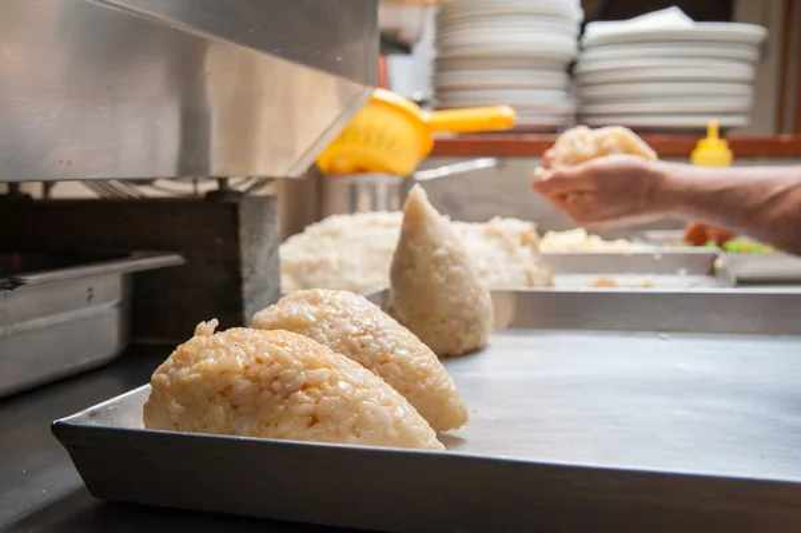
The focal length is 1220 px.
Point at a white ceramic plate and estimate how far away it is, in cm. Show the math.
Pixel: (682, 35)
Edge pixels: (582, 39), (766, 31)
Apparent size = √((766 - 582)² + (39 - 31)²) = 184 px
Physical size ≈ 28.1 cm
Depth = focal length · physical size / apparent size = 1220 · 28.1 / 184 = 186.3 cm
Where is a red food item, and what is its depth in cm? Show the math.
Pixel: (706, 234)
Edge pixels: (685, 233), (733, 237)
Apparent size = √((733 - 685)² + (237 - 233)²) = 48 px
Physical size ≈ 6.5 cm
Depth = focal length · physical size / apparent size = 1220 · 6.5 / 48 = 165.2 cm
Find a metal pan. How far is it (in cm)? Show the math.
Pixel: (638, 269)
Edge pixels: (542, 261), (728, 273)
Apparent size = √((728 - 542)² + (273 - 261)²) = 186 px
Physical size ≈ 23.5 cm
Depth = focal length · physical size / apparent size = 1220 · 23.5 / 186 = 154.1 cm
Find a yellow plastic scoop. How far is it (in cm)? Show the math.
Pixel: (402, 134)
Edge pixels: (318, 158), (511, 108)
Apparent size = √((511 - 318)² + (158 - 108)²) = 199 px
Physical size ≈ 24.5 cm
Depth = focal length · physical size / apparent size = 1220 · 24.5 / 199 = 150.2 cm
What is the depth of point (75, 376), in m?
1.039
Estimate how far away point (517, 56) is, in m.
1.863
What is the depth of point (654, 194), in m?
1.369
